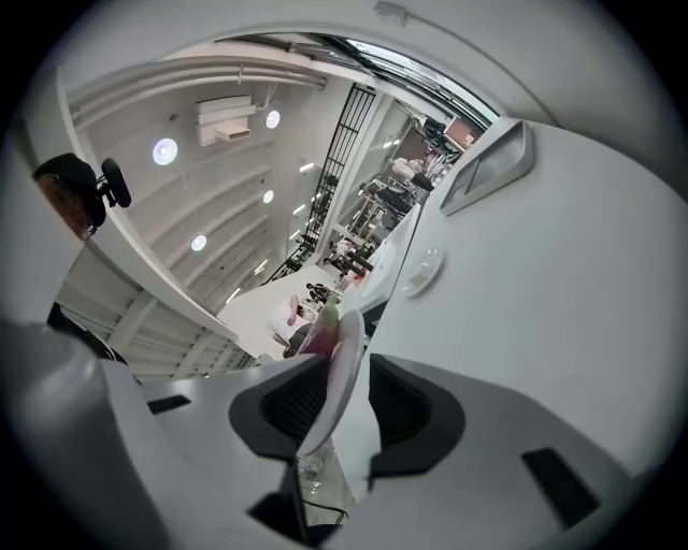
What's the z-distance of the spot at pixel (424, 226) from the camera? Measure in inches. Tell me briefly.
About 25.9 inches.
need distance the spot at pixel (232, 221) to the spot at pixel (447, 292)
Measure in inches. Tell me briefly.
It comes to 226.0 inches.
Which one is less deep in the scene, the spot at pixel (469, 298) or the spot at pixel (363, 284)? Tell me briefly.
The spot at pixel (469, 298) is closer to the camera.
